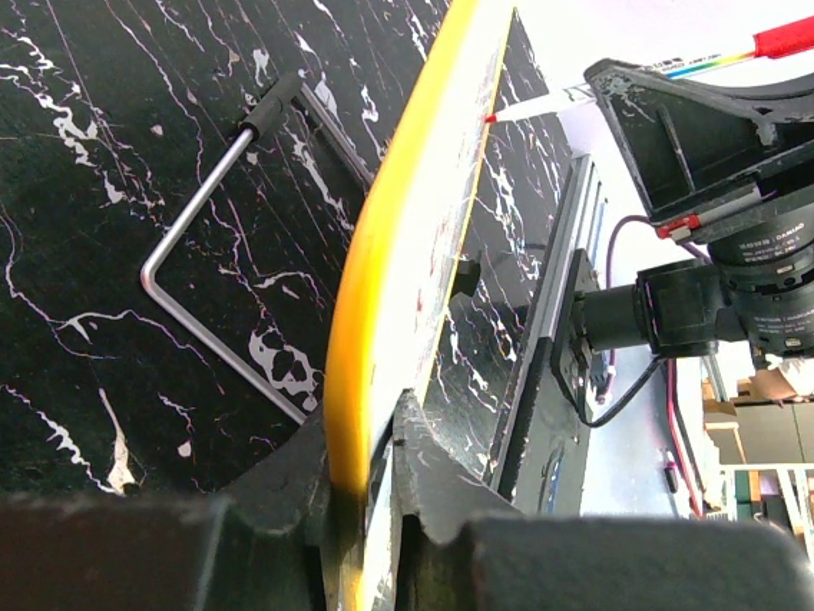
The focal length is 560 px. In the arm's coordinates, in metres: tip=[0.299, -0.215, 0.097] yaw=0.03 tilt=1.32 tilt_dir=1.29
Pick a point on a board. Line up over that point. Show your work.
Board: pixel (360, 363)
Where the gripper would land: (172, 435)
Offset right in the image ≈ -0.056 m (measured in the arm's xy plane; from this camera angle, the point appears right of the landing spot)
Offset up in the image ≈ -0.007 m (measured in the arm's xy plane; from this camera angle, the point appears above the landing spot)
Image right, in the arm's axes = (cos(yaw), sin(yaw)) = (cos(0.03), sin(0.03)) = (1.000, 0.030)
Image up, in the arm's axes = (-sin(yaw), cos(yaw)) = (-0.030, 1.000)
Move = offset right * image right + offset up * image up = -0.056 * (1.000, 0.030) + (-0.007) * (-0.030, 1.000) = (-0.056, -0.009) m
New position = tip + move = (0.299, -0.215) + (-0.056, -0.009) = (0.243, -0.224) m
Length of the move = sqrt((-0.056)^2 + (-0.009)^2) = 0.057 m
Lined up before the move (within 0.02 m)? 0.057 >= 0.02, so no
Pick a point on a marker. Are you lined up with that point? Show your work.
Marker: pixel (803, 36)
Where the gripper would land: (172, 435)
Offset right in the image ≈ 0.167 m
Offset up in the image ≈ 0.184 m
Image right, in the arm's axes = (cos(yaw), sin(yaw)) = (cos(0.03), sin(0.03)) = (1.000, 0.030)
Image up, in the arm's axes = (-sin(yaw), cos(yaw)) = (-0.030, 1.000)
Move = offset right * image right + offset up * image up = 0.167 * (1.000, 0.030) + 0.184 * (-0.030, 1.000) = (0.161, 0.189) m
New position = tip + move = (0.299, -0.215) + (0.161, 0.189) = (0.460, -0.026) m
Length of the move = sqrt(0.161^2 + 0.189^2) = 0.248 m
Lined up (within 0.02 m)? 0.248 >= 0.02, so no
